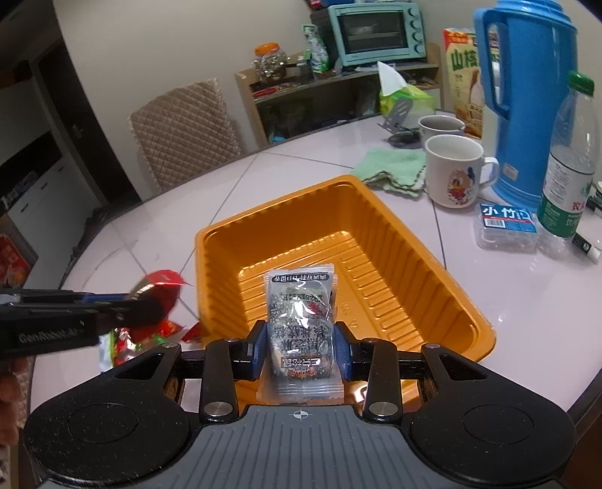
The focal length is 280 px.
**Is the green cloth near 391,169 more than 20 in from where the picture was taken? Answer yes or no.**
No.

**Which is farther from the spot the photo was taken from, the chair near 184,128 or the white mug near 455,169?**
Farther: the chair

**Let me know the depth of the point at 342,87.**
About 50.2 in from the camera.

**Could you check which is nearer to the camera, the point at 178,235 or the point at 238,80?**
Looks like the point at 178,235.

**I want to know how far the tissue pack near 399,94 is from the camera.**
It's 20.4 in away.

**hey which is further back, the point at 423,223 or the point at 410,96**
The point at 410,96 is further away.

